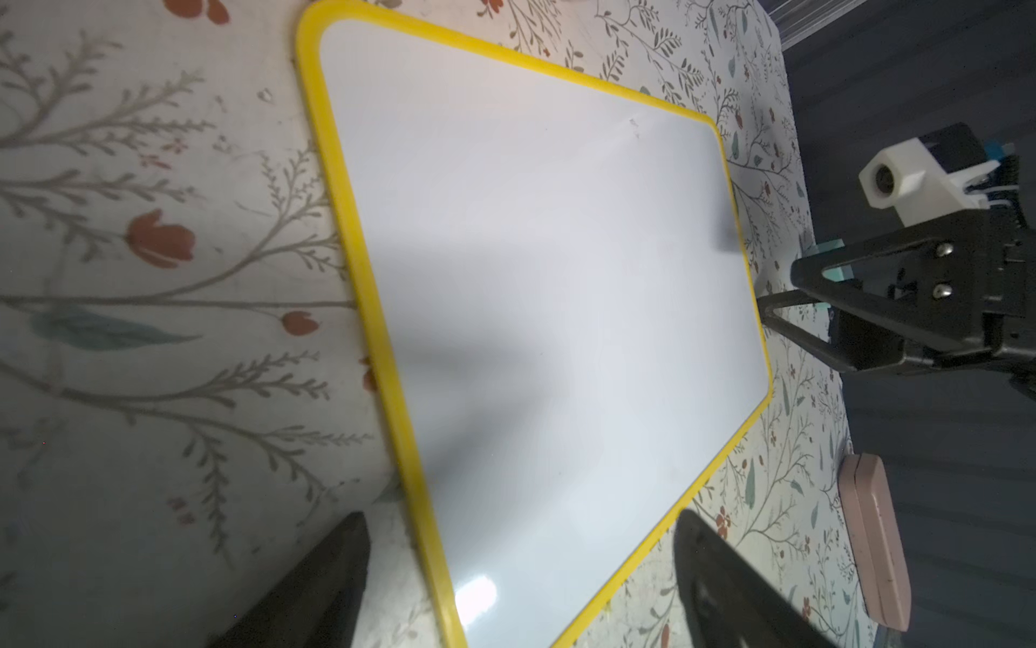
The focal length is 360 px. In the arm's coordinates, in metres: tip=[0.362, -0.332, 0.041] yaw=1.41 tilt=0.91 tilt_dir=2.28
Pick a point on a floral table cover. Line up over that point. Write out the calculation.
Floral table cover: at (192, 437)
Spot straight below the gripper: (462, 505)
Error right in the image ≈ -0.068 m
Error up in the image ≈ 0.024 m
Image right, in the arm's axes = (cos(yaw), sin(yaw)) = (cos(1.41), sin(1.41)) = (0.160, 0.987)
Image up, in the arm's axes = (-sin(yaw), cos(yaw)) = (-0.987, 0.160)
Move = error right × image right + error up × image up = -0.068 × (0.160, 0.987) + 0.024 × (-0.987, 0.160) = (-0.035, -0.063) m
Goal = tip + move = (0.362, -0.332) + (-0.035, -0.063) = (0.327, -0.395) m
Length of the move = √((-0.035)² + (-0.063)²) = 0.072 m
Lined up already (within 0.02 m)? 0.072 ≥ 0.02, so no
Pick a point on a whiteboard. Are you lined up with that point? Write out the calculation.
Whiteboard: at (534, 208)
Spot straight below the gripper: (462, 505)
Error right in the image ≈ 0.030 m
Error up in the image ≈ 0.104 m
Image right, in the arm's axes = (cos(yaw), sin(yaw)) = (cos(1.41), sin(1.41)) = (0.160, 0.987)
Image up, in the arm's axes = (-sin(yaw), cos(yaw)) = (-0.987, 0.160)
Move = error right × image right + error up × image up = 0.030 × (0.160, 0.987) + 0.104 × (-0.987, 0.160) = (-0.098, 0.046) m
Goal = tip + move = (0.362, -0.332) + (-0.098, 0.046) = (0.264, -0.286) m
Length of the move = √((-0.098)² + 0.046²) = 0.108 m
Lined up (within 0.02 m)? 0.108 ≥ 0.02, so no
